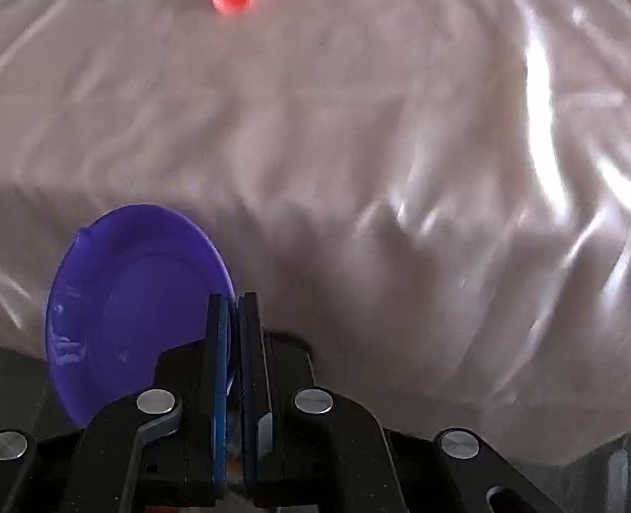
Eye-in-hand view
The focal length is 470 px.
Give me the direct distance from pixel [496, 407] to pixel [378, 346]. Report lengths in mm. 118 mm
How far away does pixel [430, 21] sit from the point where this was shot? Report lengths in mm. 298 mm
depth from camera for pixel [253, 408]
Report lengths in mm. 83 mm
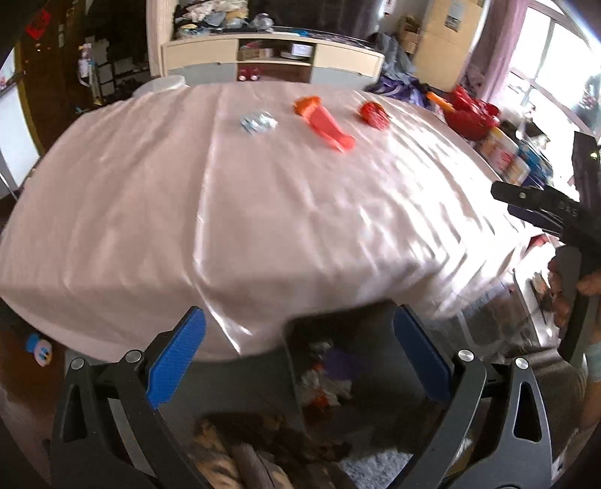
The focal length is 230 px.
Give me the direct distance from pixel [361, 50] to pixel [118, 266]. Report lengths in mm. 1733 mm
How far away does pixel [223, 179] sit from the point where this was shot? Report lengths in mm. 240 mm
depth from camera for pixel [323, 366]
Report lengths in mm. 465 mm
